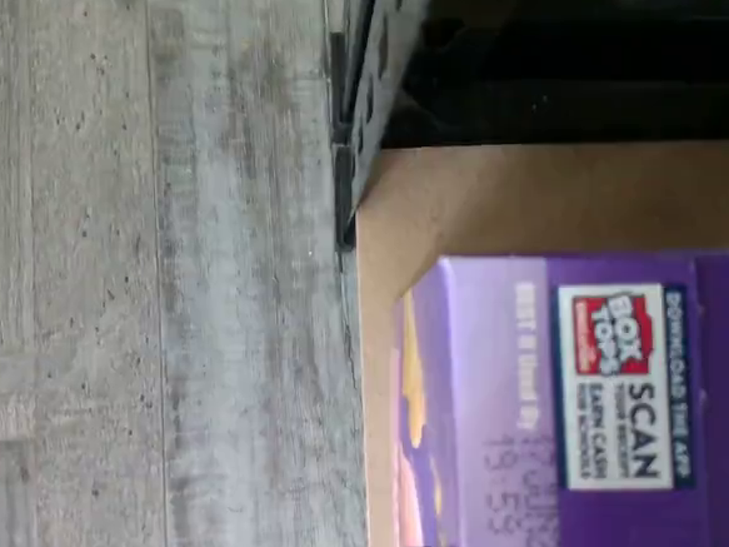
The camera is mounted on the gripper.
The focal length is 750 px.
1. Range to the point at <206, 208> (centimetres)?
36.6 centimetres
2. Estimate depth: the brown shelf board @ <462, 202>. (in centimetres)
30.2 centimetres
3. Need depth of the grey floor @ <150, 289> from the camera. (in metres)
0.359 metres
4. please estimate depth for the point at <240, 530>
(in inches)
13.8 inches
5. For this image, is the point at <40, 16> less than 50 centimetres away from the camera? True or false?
true
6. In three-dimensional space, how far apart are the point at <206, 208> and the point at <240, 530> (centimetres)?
15.3 centimetres
